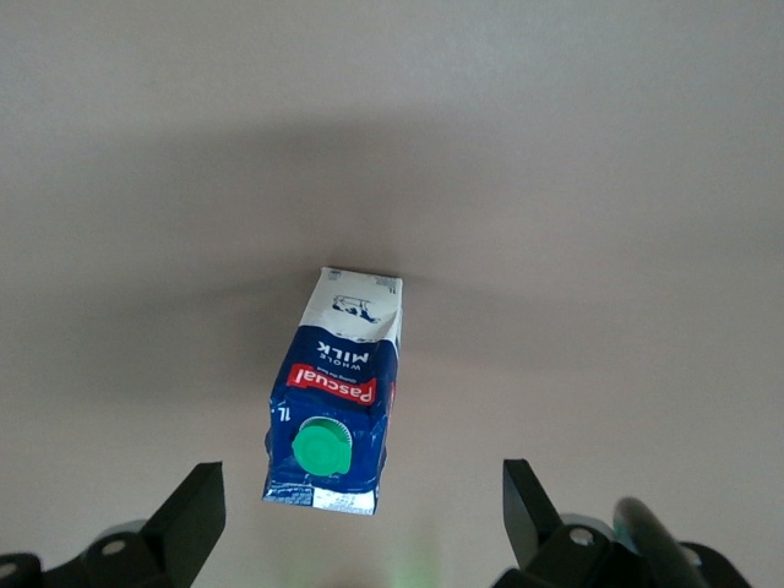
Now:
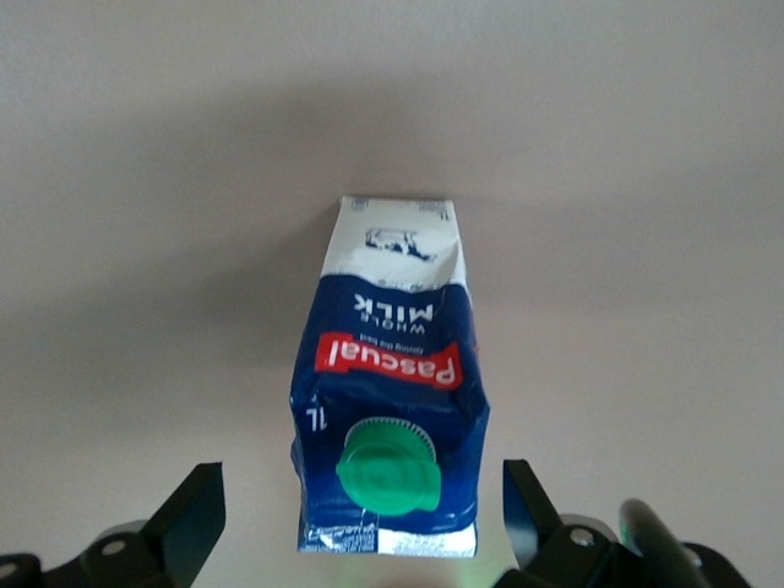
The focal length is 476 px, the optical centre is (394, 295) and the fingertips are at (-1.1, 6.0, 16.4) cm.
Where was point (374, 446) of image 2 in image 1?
[316, 434]
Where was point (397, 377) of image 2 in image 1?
[336, 395]
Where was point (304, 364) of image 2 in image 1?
[281, 380]
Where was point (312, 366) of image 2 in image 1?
[285, 382]
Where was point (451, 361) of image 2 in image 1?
[371, 389]
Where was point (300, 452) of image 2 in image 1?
[271, 435]
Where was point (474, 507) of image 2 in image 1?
[375, 480]
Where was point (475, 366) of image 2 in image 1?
[384, 394]
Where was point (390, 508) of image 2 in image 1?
[320, 472]
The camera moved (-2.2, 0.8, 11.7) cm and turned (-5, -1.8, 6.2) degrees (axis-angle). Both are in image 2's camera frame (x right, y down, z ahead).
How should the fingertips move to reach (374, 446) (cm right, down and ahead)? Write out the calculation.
In image 1: (316, 434)
Lens distortion: small
With the camera's turn undone = (316, 434) rotated by (5, 1.8, -6.2) degrees = (346, 396)
Parallax in y = 396 - 446 = -50 px
Pixels from centre = 396 - 295 = 101 px
Depth = (focal length · move down - pixels from centre · move ahead) / parallax = (476 · 0.8 - 101 · 11.7) / (-50) = (380.8 - 1181.7) / (-50) = -800.9 / (-50) = 16.0 cm
Right of the camera = (x - centre x) · depth / focal length = (374 - 394) · 16.0 / 476 = -0.7 cm
Down from the camera = (y - centre y) · depth / focal length = (446 - 295) · 16.0 / 476 = 5.1 cm
From the fingertips = (right, down, depth) - fingertips = (-0.7, 5.1, 16.0) - (-1.1, 6.0, 16.4) = (0.4, -0.9, -0.4) cm
Between the fingers? yes
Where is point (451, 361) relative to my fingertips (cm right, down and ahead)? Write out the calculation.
In image 1: (371, 389)
Lens distortion: small
With the camera's turn undone = (371, 389) rotated by (5, 1.8, -6.2) degrees = (394, 348)
Parallax in x = 394 - 451 = -57 px
Pixels from centre = 394 - 394 = 0 px
Depth = (focal length · move right - pixels from centre · move ahead) / parallax = (476 · (-2.2) - 0 · 11.7) / (-57) = (-1047.2 - 0) / (-57) = -1047.2 / (-57) = 18.4 cm
Right of the camera = (x - centre x) · depth / focal length = (451 - 394) · 18.4 / 476 = 2.2 cm
Down from the camera = (y - centre y) · depth / focal length = (361 - 295) · 18.4 / 476 = 2.6 cm
From the fingertips = (right, down, depth) - fingertips = (2.2, 2.6, 18.4) - (-1.1, 6.0, 16.4) = (3.3, -3.4, 2.0) cm
Between the fingers? no
